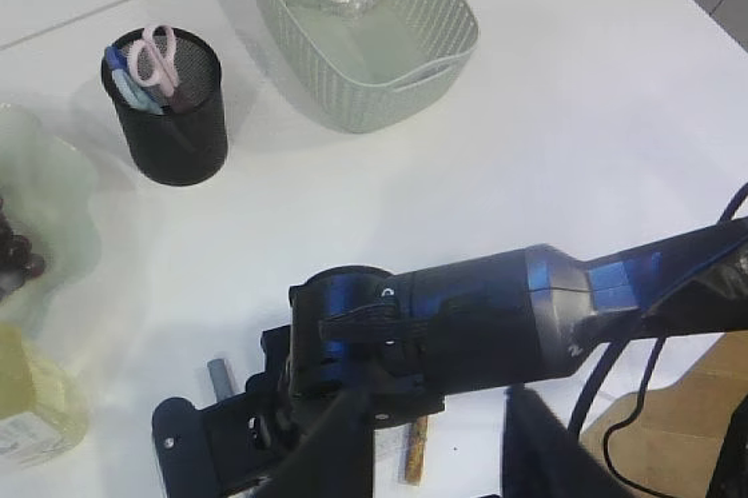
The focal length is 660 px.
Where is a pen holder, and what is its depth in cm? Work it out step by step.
Position in the image: (167, 112)
Opposite edges: (122, 130), (221, 92)
Size in pixels = sqrt((221 - 122)^2 + (130 - 92)^2) = 106 px
Actual size ≈ 8.5 cm
Depth = focal length * actual size / size in pixels = 660 * 8.5 / 106 = 52.9 cm
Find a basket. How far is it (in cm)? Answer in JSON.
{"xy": [367, 44], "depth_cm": 67.2}
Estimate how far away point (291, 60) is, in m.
0.627
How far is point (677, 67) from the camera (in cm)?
75.9
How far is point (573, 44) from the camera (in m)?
0.738
